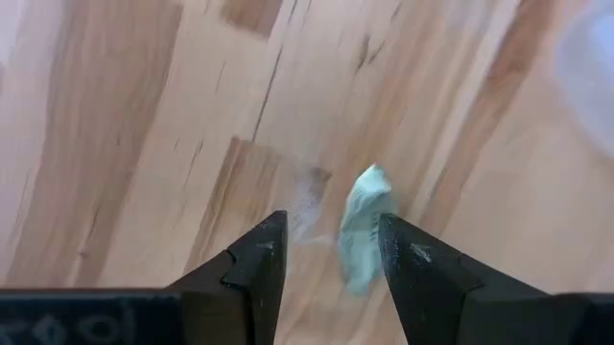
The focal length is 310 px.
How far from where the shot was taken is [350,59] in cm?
12.4

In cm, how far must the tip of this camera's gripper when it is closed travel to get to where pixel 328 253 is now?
3.0

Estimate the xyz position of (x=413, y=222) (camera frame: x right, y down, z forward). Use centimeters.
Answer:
(4.5, 2.1, 13.5)

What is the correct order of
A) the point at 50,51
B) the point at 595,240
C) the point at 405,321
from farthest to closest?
the point at 595,240 → the point at 50,51 → the point at 405,321

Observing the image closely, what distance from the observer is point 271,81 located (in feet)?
0.405

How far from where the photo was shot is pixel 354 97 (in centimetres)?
12.6

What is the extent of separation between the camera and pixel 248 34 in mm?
120

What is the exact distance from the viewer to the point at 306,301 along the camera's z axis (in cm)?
13.8

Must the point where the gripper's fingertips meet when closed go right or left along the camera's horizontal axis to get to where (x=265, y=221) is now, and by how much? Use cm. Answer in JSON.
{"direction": "left", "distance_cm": 2.4}

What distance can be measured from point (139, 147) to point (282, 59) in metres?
0.067

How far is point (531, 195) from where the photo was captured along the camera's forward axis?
137 mm

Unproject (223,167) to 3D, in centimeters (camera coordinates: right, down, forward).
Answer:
(-3.5, -0.3, 12.7)

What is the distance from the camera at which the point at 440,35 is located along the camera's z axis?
0.125 meters

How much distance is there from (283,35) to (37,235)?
129 mm

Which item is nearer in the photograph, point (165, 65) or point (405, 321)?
point (405, 321)

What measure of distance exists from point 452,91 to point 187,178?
0.115 m

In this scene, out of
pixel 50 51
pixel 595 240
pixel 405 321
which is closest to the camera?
pixel 405 321

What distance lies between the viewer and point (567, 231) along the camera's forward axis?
0.461ft

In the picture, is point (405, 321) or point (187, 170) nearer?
point (405, 321)

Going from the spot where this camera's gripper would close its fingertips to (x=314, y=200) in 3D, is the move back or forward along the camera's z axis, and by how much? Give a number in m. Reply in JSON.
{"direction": "forward", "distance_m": 0.022}

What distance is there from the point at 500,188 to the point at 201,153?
0.129 metres

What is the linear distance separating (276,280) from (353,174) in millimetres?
59

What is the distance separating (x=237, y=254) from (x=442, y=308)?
0.155 ft

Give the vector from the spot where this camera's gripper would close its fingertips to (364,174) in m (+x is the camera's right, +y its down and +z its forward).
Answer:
(0.013, -0.019, 0.021)

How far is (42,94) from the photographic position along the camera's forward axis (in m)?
0.119

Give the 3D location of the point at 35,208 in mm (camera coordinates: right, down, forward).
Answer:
(-111, 13, 124)
